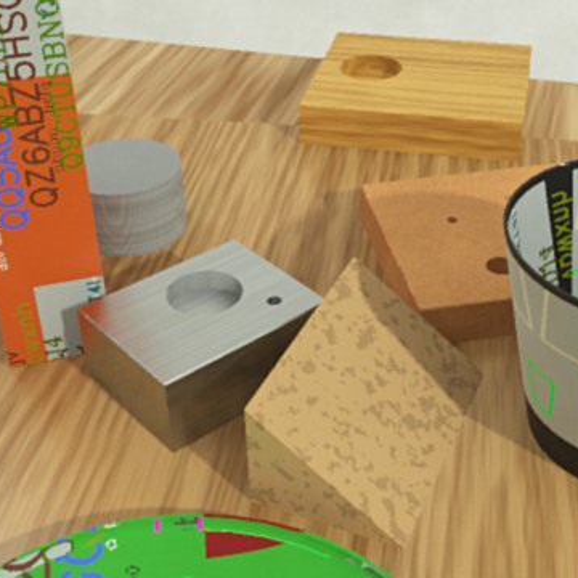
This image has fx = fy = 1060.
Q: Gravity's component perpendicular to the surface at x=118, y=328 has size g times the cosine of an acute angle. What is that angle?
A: 1 degree
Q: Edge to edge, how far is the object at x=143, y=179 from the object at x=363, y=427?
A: 3.7 inches
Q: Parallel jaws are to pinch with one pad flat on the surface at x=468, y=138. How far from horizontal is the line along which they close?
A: 0 degrees
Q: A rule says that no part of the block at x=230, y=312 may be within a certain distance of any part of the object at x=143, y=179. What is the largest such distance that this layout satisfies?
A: 1.9 inches
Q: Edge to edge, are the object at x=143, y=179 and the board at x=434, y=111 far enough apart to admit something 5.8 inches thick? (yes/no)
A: no
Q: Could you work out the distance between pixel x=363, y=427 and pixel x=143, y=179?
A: 5.9 inches
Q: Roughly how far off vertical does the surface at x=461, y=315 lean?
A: 0 degrees
